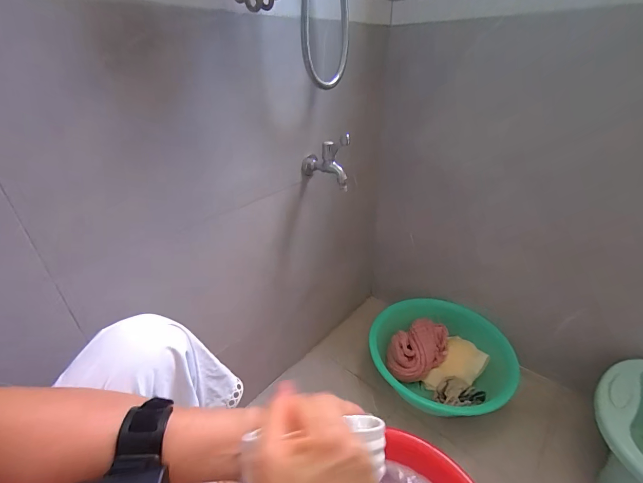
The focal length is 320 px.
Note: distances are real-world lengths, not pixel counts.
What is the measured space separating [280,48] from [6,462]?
0.585m

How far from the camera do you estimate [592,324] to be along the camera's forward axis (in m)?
0.770

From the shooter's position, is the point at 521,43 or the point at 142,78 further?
the point at 521,43

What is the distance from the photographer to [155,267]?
1.730 feet

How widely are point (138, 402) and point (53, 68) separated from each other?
368mm

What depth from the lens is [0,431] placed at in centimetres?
24.2

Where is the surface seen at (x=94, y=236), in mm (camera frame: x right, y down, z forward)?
(-322, -7, 452)

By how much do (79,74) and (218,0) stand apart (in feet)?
0.678

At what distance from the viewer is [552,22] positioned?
57.8cm

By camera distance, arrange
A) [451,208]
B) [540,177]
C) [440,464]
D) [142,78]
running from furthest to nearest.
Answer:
1. [451,208]
2. [540,177]
3. [440,464]
4. [142,78]

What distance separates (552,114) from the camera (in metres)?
0.700

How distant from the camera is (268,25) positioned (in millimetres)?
500

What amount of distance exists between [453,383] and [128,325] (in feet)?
2.406

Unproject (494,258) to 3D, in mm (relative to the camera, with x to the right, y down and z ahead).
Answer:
(483, 47, 887)

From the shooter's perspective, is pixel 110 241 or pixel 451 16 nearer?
pixel 110 241

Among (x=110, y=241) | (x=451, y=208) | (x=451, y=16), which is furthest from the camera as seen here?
(x=451, y=208)

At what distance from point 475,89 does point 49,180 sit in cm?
80.6

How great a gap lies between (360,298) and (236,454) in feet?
2.466

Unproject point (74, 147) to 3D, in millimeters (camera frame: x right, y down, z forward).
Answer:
(-310, -118, 399)

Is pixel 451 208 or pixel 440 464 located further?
pixel 451 208

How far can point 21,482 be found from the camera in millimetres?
245

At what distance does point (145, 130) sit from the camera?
0.444 m

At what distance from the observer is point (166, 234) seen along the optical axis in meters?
0.518
